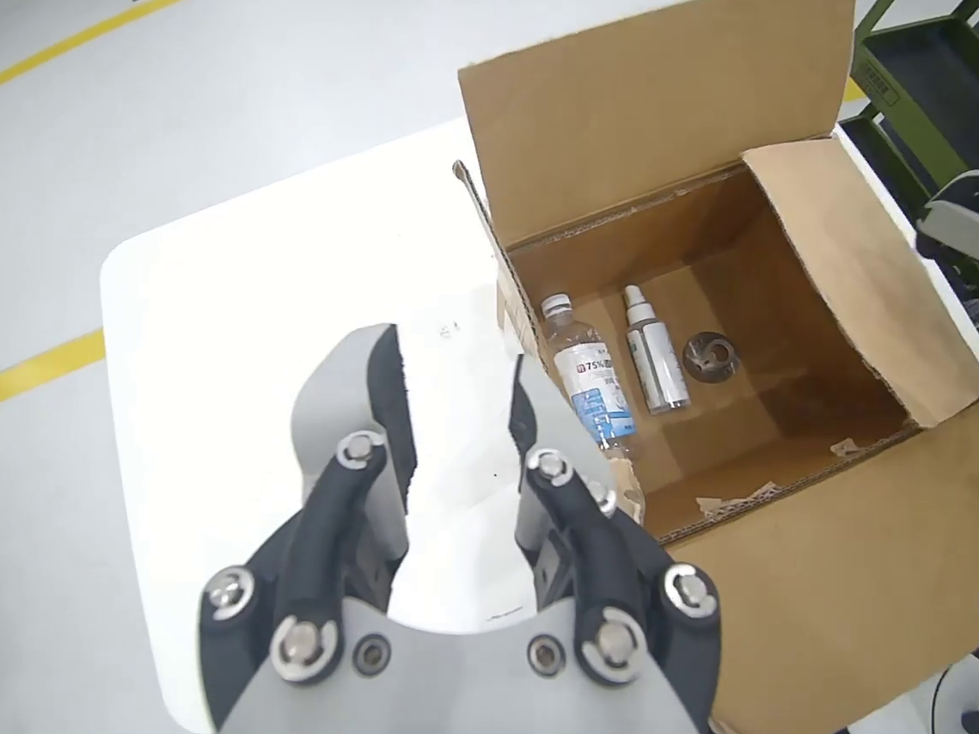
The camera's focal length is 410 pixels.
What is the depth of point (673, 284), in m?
0.464
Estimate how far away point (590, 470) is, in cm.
9.5
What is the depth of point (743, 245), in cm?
45.9
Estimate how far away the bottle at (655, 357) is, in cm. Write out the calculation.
True size: about 13.8 cm
Opposite edges: (634, 285), (671, 409)
Size in pixels = sqrt((671 - 634)^2 + (409 - 285)^2) = 129 px
Depth = focal length * true size / size in pixels = 410 * 13.8 / 129 = 43.9 cm
